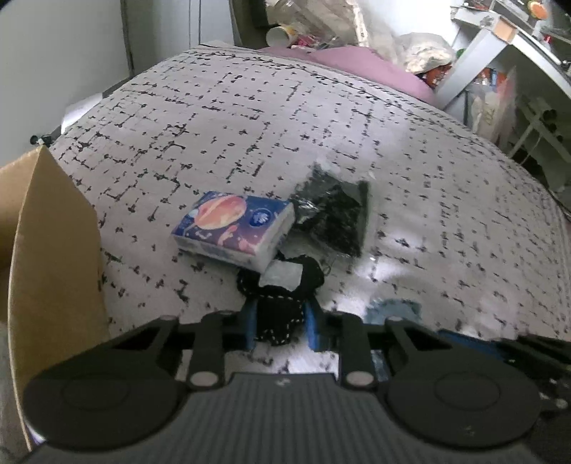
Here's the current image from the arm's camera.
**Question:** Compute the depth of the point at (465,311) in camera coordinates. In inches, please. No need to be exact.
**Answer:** 7 inches.

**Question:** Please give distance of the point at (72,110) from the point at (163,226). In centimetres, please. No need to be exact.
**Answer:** 115 centimetres.

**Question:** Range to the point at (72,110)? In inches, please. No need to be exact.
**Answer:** 31 inches.

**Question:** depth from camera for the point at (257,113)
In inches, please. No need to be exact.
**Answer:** 11 inches.

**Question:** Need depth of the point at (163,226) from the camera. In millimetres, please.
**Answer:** 196 millimetres.

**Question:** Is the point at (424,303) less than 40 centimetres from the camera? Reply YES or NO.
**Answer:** YES.

